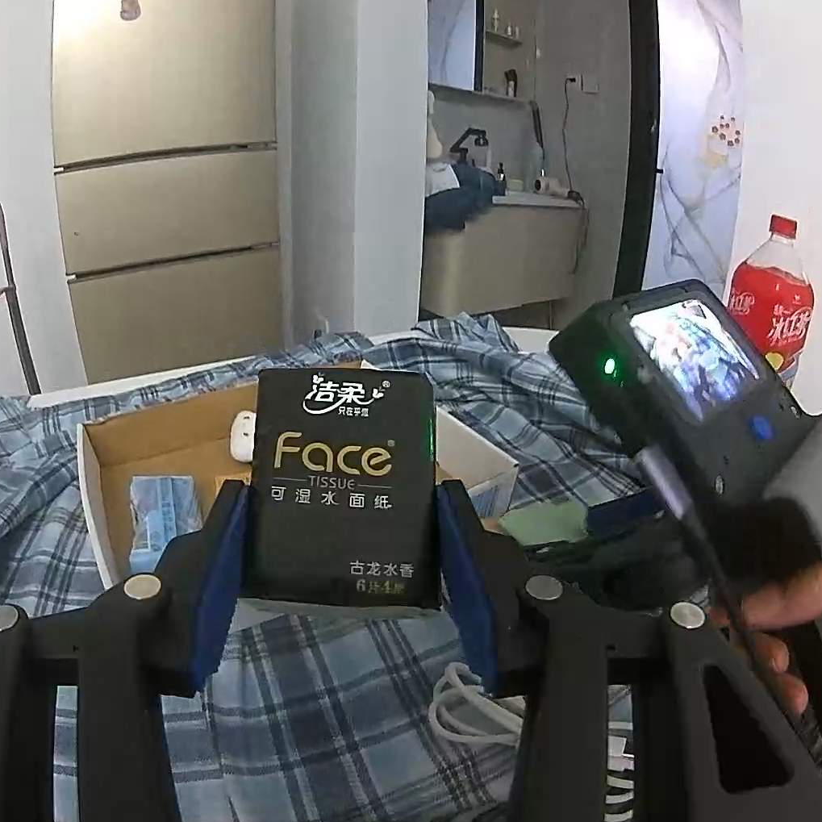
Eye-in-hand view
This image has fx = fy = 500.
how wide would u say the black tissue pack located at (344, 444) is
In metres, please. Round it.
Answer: 0.04 m
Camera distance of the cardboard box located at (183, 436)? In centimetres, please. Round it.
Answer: 36 cm
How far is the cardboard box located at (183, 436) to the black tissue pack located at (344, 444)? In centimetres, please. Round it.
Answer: 27 cm
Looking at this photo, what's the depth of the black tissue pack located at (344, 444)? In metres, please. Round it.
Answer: 0.12 m
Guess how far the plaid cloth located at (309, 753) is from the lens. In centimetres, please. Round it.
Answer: 16 cm
